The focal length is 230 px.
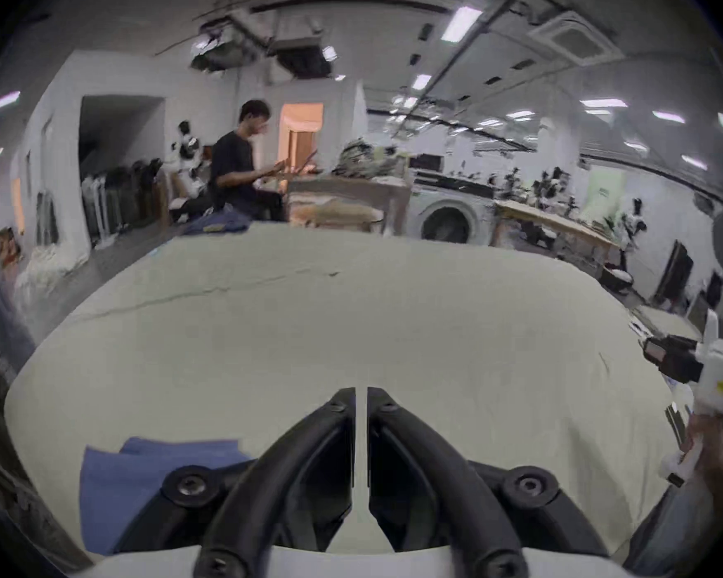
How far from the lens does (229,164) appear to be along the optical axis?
4.131 feet

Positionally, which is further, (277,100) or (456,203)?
(277,100)

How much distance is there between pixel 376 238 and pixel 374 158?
93.4 cm

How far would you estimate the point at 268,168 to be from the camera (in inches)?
52.50

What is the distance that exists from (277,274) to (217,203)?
1248mm

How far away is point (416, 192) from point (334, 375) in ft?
4.344

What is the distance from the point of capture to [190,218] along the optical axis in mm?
2768

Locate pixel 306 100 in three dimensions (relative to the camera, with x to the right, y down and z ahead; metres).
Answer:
(-1.425, -4.936, 4.760)

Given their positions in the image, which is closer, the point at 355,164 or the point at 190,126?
the point at 355,164

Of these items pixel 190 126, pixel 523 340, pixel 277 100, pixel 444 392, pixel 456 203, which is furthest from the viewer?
pixel 277 100

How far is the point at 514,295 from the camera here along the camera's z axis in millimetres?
623

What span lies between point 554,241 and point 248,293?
4.959m

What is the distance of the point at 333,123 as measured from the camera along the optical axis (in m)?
5.100

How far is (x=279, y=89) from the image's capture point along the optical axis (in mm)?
4535

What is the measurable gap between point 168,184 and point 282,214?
3723 mm

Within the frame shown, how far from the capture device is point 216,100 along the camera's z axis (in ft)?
11.787

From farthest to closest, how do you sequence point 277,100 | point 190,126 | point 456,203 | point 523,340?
point 277,100
point 190,126
point 456,203
point 523,340

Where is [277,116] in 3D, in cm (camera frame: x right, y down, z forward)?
(-224.7, -465.2, 495.7)

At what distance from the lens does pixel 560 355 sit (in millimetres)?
403

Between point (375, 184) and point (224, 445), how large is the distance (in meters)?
1.529

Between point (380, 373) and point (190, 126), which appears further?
point (190, 126)

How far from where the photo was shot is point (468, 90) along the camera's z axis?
5.800 metres

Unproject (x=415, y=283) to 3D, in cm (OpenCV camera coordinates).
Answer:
(14.6, -1.5, 62.2)
